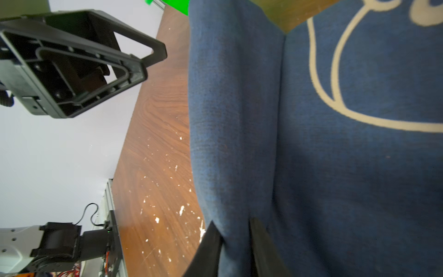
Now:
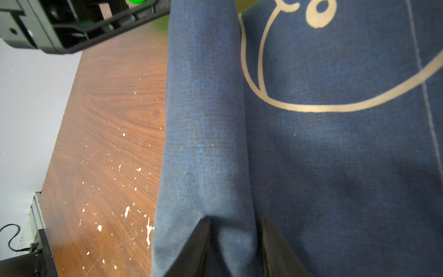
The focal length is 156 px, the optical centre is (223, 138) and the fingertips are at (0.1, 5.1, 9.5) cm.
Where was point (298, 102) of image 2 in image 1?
[396, 117]
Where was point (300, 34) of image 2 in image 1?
[399, 36]
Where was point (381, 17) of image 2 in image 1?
out of view
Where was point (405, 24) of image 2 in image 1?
out of view
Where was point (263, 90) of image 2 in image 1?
[339, 100]
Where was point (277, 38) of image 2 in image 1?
[363, 41]
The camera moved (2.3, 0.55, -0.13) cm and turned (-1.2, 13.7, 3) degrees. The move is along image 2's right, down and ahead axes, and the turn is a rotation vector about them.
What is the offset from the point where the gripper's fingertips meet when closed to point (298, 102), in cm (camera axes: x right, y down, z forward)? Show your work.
Match in image 1: (396, 117)
Lens distortion: small
Corrected for the turn = (396, 117) rotated by (1.2, -13.7, -3) degrees = (329, 111)
Parallax in x = 329 − 298 = 31 px
Pixels from centre = 329 − 223 = 106 px
Depth = (focal length × move right − pixels from centre × move ahead) ÷ parallax = (156 × 2.3 − 106 × (-0.13)) ÷ 31 = (358.8 − (-13.78)) ÷ 31 = 372.58 ÷ 31 = 12.0 cm
Right of the camera ≈ 5.8 cm
Down from the camera ≈ -2.6 cm
From the fingertips = (right, down, depth) − fingertips = (5.8, -2.6, 12.0) − (0.1, 5.1, 9.5) = (5.7, -7.7, 2.5) cm
Would closing now pinch that exact spot? no
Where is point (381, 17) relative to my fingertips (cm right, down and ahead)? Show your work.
Match in image 1: out of view, so can't triangulate
Estimated depth ≈ 9.2 cm
Right of the camera ≈ 9.4 cm
Down from the camera ≈ -6.7 cm
From the fingertips = (right, down, depth) − fingertips = (9.4, -6.7, 9.2) − (0.1, 5.1, 9.5) = (9.3, -11.8, -0.3) cm
Would closing now pinch that exact spot? no
